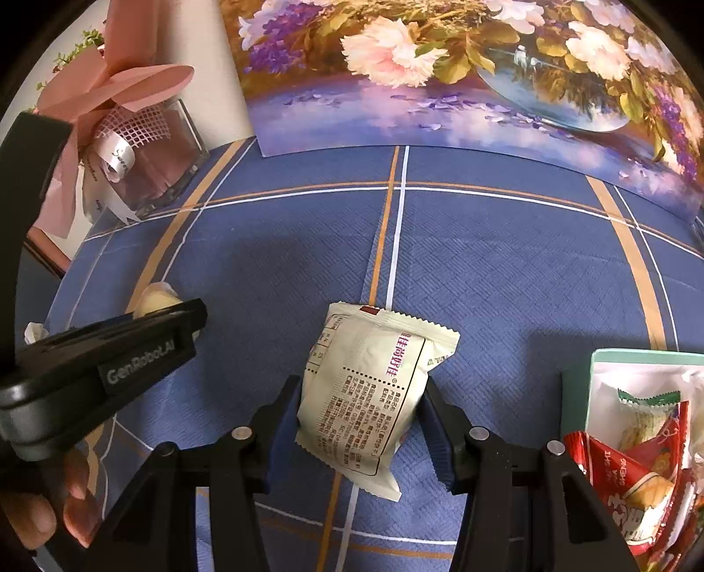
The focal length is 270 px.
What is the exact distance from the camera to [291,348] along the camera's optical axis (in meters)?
0.148

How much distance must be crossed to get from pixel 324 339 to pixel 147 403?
15.3cm

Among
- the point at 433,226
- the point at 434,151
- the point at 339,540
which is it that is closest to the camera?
the point at 339,540

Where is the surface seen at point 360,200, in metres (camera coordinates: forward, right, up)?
(0.194, 0.003, 0.083)

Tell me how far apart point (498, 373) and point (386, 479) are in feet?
0.246

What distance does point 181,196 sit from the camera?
0.883ft

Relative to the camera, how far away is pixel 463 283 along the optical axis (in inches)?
5.79

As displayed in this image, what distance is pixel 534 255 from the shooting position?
14.7 cm

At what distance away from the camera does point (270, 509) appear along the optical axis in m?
0.107

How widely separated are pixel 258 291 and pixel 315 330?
0.172ft

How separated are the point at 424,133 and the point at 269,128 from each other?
159 millimetres

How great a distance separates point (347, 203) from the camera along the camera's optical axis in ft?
0.639

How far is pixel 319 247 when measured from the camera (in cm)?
17.8

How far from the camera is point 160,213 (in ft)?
0.864

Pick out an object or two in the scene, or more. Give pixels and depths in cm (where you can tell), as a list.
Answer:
- floral painting (440,79)
- teal box (638,357)
- cream snack packet (365,352): 11.0 cm

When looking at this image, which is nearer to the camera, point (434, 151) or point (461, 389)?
point (461, 389)

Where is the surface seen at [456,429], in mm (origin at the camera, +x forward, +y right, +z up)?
(79, 33, -39)

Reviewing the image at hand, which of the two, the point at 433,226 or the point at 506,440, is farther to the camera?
the point at 433,226
